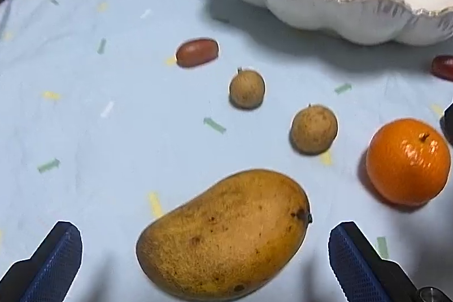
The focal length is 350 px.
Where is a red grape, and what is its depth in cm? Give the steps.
Position in the image: (196, 52)
Edge pixels: (175, 58), (218, 47)
Apparent size = sqrt((218 - 175)^2 + (58 - 47)^2) = 44 px
Real size ≈ 3.0 cm
Depth = focal length * real size / apparent size = 350 * 3.0 / 44 = 23.9 cm
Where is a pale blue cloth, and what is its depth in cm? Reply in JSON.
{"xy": [74, 109], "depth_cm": 22.1}
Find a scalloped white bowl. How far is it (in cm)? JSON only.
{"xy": [424, 25], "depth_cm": 18.0}
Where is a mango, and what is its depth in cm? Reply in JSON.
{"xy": [225, 234], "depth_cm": 13.0}
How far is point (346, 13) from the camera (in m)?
0.187
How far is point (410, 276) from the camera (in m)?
0.136
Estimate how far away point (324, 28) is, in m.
0.221
